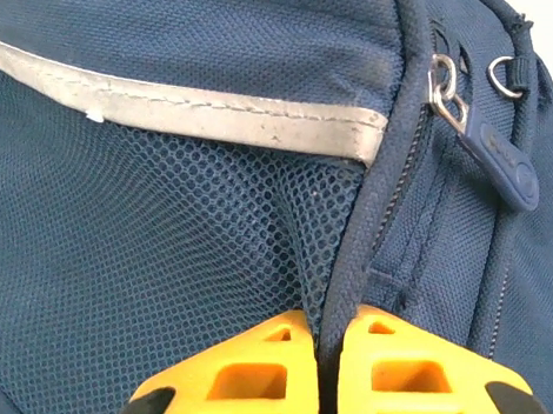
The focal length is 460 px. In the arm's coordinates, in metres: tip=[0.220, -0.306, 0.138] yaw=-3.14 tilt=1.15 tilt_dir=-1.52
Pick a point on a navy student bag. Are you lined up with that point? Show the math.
Navy student bag: at (233, 114)
Where the gripper would land if lowered straight down: (325, 329)
Error right in the picture ~ -0.015 m
Error up in the picture ~ 0.031 m
Picture right, in the arm's axes = (cos(yaw), sin(yaw)) = (cos(-3.14), sin(-3.14)) = (-1.000, -0.002)
Picture up, in the arm's axes = (-sin(yaw), cos(yaw)) = (0.002, -1.000)
Move = error right * picture right + error up * picture up = -0.015 * (-1.000, -0.002) + 0.031 * (0.002, -1.000) = (0.015, -0.031) m
Target = tip + move = (0.220, -0.306) + (0.015, -0.031) = (0.235, -0.337) m
Distance to move = sqrt(0.015**2 + (-0.031)**2) = 0.034 m
Lined up (within 0.02 m)? 0.034 >= 0.02, so no
